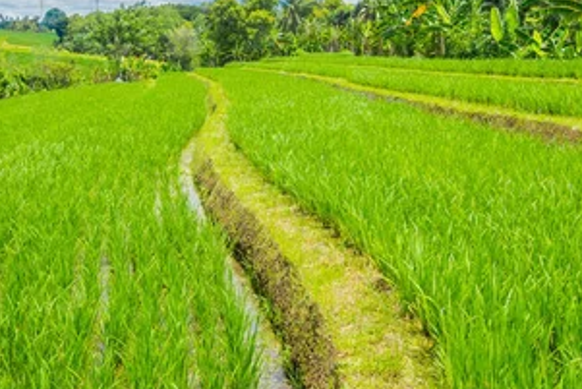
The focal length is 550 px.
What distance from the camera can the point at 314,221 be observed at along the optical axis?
3.85 meters

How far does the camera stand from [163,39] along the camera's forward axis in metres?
55.7

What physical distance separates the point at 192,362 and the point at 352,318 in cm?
74

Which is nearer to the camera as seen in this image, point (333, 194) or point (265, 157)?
point (333, 194)

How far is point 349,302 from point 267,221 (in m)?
1.44

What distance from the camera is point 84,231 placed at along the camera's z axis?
13.4ft

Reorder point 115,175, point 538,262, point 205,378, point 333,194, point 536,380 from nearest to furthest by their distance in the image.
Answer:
1. point 536,380
2. point 205,378
3. point 538,262
4. point 333,194
5. point 115,175

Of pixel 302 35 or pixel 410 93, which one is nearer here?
pixel 410 93

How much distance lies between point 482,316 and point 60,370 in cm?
152

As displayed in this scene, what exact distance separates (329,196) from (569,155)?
2.39m

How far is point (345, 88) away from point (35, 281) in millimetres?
11934

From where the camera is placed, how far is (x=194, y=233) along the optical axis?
399cm

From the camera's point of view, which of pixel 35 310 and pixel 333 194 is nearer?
pixel 35 310

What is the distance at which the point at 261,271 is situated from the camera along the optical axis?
365 cm

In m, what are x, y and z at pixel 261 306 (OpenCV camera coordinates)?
(-0.19, 0.68, 3.37)

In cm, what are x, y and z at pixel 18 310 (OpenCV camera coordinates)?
(-127, 54, 246)

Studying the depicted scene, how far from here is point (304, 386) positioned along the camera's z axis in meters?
2.45

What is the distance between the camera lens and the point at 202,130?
9.96 m

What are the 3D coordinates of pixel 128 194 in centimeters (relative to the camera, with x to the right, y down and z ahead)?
(-157, 0, 515)

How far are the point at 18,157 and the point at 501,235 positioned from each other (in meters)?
6.58

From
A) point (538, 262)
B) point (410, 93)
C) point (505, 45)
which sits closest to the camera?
point (538, 262)

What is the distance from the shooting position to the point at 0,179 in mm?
5736

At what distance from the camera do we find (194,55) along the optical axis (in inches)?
1985
